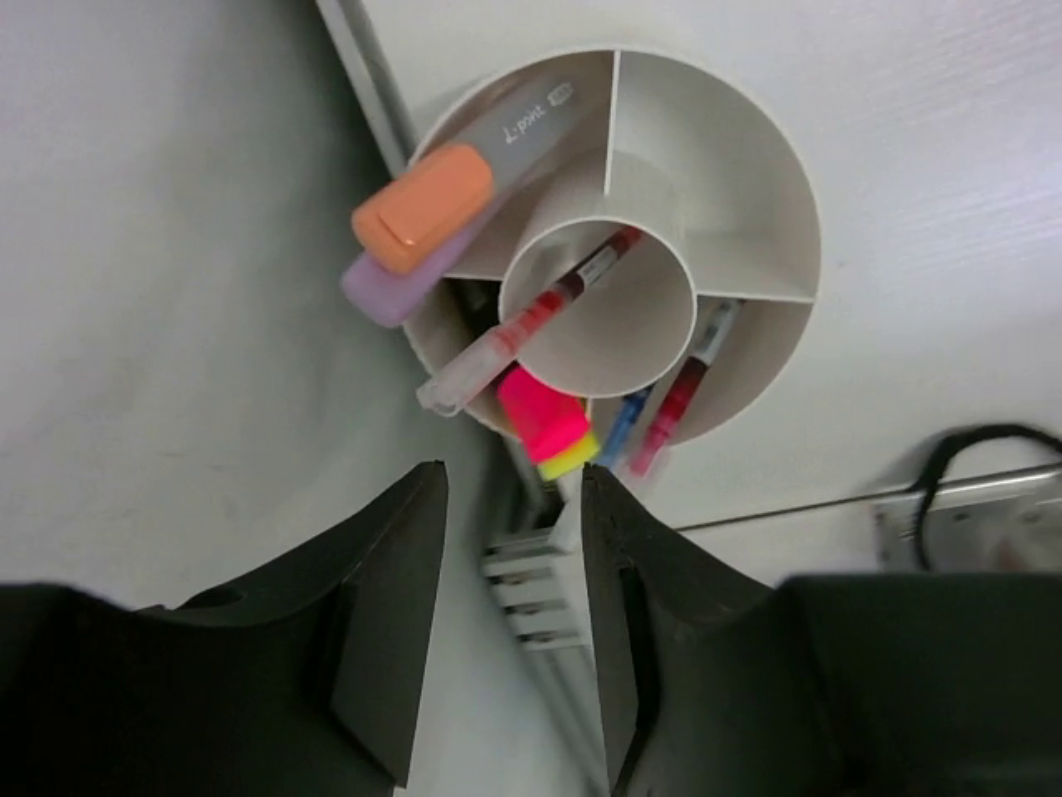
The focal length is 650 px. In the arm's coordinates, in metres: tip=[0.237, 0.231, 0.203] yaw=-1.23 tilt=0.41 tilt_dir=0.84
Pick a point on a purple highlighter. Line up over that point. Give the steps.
Purple highlighter: pixel (389, 298)
Where the gripper would land: (576, 307)
Gap right in the image ≈ -0.053 m
Gap up in the image ≈ 0.016 m
Image right, in the arm's axes = (cos(yaw), sin(yaw)) = (cos(-1.23), sin(-1.23)) = (0.334, -0.942)
Image up, in the arm's axes = (-sin(yaw), cos(yaw)) = (0.942, 0.334)
Move = gap right * image right + gap up * image up = -0.053 * (0.334, -0.942) + 0.016 * (0.942, 0.334) = (-0.003, 0.055) m
Target = tip + move = (0.237, 0.231) + (-0.003, 0.055) = (0.234, 0.286) m
Length of the move = sqrt((-0.003)^2 + 0.055^2) = 0.055 m
Lined up before the move (within 0.02 m)? 0.055 >= 0.02, so no
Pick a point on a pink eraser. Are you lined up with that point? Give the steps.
Pink eraser: pixel (551, 422)
Where the gripper would land: (576, 307)
Gap right in the image ≈ -0.004 m
Gap up in the image ≈ -0.032 m
Image right, in the arm's axes = (cos(yaw), sin(yaw)) = (cos(-1.23), sin(-1.23)) = (0.334, -0.942)
Image up, in the arm's axes = (-sin(yaw), cos(yaw)) = (0.942, 0.334)
Move = gap right * image right + gap up * image up = -0.004 * (0.334, -0.942) + (-0.032) * (0.942, 0.334) = (-0.031, -0.007) m
Target = tip + move = (0.237, 0.231) + (-0.031, -0.007) = (0.206, 0.224) m
Length of the move = sqrt((-0.031)^2 + (-0.007)^2) = 0.032 m
Lined up (within 0.02 m)? 0.032 >= 0.02, so no
